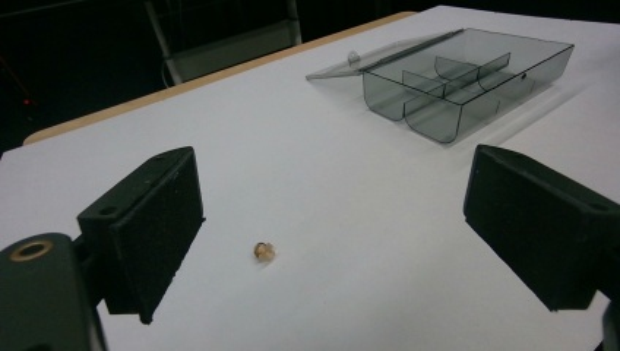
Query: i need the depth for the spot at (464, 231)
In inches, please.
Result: about 8.6 inches
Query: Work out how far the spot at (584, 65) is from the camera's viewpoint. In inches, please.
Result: about 15.3 inches
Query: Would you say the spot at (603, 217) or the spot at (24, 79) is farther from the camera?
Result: the spot at (24, 79)
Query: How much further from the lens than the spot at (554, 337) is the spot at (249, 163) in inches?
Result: about 6.2 inches
